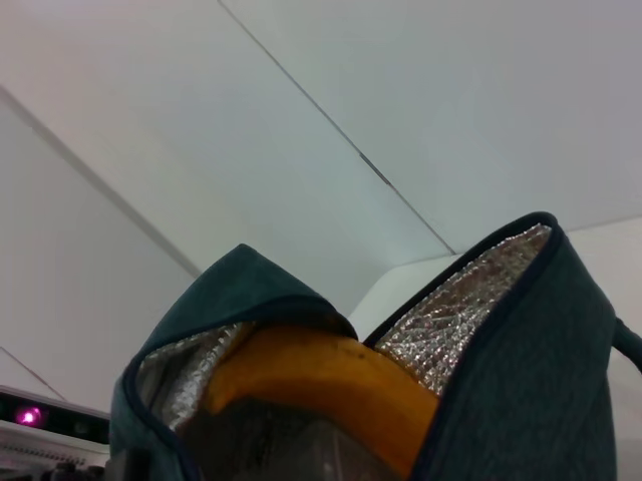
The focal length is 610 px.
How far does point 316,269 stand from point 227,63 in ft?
1.18

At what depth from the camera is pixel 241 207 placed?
906 millimetres

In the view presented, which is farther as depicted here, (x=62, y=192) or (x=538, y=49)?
(x=62, y=192)

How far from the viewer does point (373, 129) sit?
22.20 inches

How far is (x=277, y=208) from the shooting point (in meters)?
0.83

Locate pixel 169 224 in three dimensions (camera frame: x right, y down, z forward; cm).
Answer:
(-32.1, -3.6, 123.2)

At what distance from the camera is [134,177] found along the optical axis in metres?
1.13

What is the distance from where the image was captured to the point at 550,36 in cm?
38.6

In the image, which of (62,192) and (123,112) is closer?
(123,112)

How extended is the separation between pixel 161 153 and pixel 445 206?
53.2 centimetres

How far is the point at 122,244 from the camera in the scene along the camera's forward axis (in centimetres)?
132.8

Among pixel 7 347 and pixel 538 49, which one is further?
pixel 7 347

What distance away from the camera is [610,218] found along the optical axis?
0.47m

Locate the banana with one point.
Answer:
(321, 386)

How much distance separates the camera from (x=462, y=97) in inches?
18.41

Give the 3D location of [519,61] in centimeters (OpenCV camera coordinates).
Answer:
(12.9, -12.3, 41.4)

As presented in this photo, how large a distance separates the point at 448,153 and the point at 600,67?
0.16 meters

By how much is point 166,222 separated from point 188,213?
0.529ft
